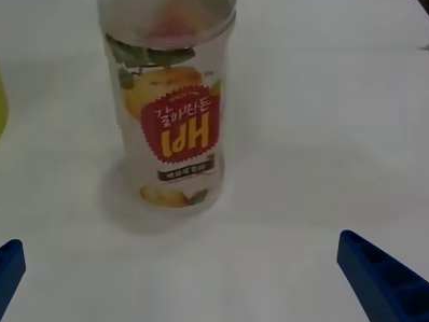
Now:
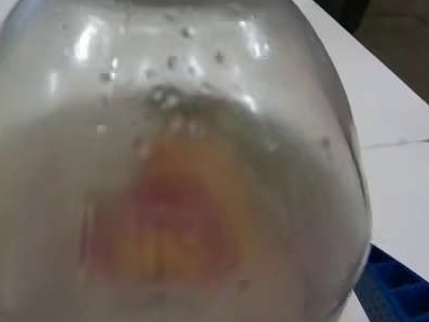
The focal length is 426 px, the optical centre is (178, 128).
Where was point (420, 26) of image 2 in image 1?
out of view
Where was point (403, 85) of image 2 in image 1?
[421, 7]
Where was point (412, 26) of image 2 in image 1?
out of view
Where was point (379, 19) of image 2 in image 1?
out of view
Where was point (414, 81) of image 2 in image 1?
out of view
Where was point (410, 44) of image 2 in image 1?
out of view
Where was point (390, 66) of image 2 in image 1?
out of view
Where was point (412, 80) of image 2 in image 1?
out of view
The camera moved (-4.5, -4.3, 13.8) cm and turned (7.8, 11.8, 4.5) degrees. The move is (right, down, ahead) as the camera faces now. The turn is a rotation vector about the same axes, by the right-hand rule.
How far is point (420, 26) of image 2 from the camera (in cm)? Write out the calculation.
Same point in image 1: out of view, so can't triangulate
Depth by eye ≈ 213.3 cm
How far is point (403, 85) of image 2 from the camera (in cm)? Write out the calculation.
Same point in image 1: (421, 7)
Lens distortion: small
Without the rotation = (421, 7) rotated by (-7.8, -11.8, -4.5) degrees = (304, 62)
Parallax in x = 304 − 403 = -99 px
Pixels from centre = 304 − 178 = 126 px
Depth = (focal length × move right − pixels from centre × move ahead) ÷ parallax = (426 × (-4.5) − 126 × 13.8) ÷ (-99) = (-1917 − 1738.8) ÷ (-99) = -3655.8 ÷ (-99) = 36.9 cm
